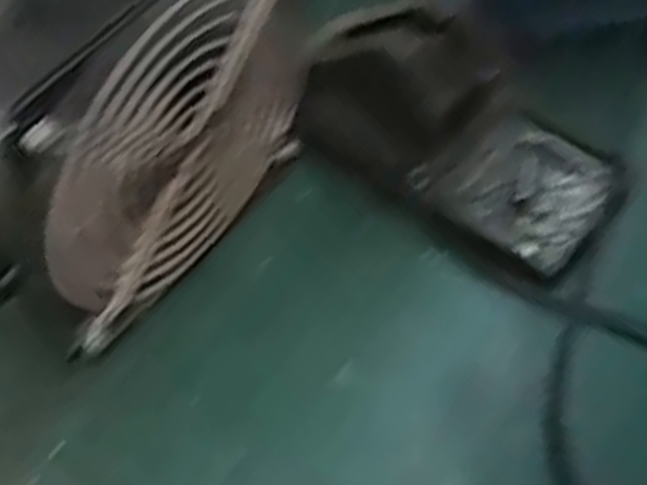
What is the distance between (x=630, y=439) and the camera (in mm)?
472

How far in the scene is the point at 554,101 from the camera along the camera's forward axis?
0.595 meters

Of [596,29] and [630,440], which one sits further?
[596,29]

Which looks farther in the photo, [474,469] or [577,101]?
[577,101]

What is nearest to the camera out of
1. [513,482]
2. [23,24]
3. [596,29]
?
[23,24]

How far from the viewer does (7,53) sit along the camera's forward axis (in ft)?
1.105

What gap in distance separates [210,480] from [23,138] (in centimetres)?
15.5

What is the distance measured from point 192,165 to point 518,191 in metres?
0.149

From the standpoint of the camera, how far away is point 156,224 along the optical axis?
15.95 inches

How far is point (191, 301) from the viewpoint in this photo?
43.9 cm

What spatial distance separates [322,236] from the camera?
1.488 feet

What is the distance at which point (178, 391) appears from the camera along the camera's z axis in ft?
1.397

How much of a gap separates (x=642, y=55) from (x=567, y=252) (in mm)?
122

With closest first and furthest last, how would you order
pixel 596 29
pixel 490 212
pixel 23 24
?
1. pixel 23 24
2. pixel 490 212
3. pixel 596 29

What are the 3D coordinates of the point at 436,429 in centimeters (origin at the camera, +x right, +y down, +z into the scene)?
(4.3, 7.2, 43.1)

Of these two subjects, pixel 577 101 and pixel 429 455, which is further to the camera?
pixel 577 101

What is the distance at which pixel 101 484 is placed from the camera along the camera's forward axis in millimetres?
410

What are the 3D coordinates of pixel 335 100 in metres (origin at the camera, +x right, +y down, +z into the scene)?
(0.005, -0.059, 0.463)

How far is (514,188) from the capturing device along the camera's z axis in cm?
47.5

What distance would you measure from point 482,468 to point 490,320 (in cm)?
6.3

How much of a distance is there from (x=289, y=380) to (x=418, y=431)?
0.053 m

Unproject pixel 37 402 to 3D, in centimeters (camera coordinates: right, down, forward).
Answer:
(-10.8, 6.1, 42.3)

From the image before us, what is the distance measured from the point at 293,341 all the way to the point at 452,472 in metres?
0.078
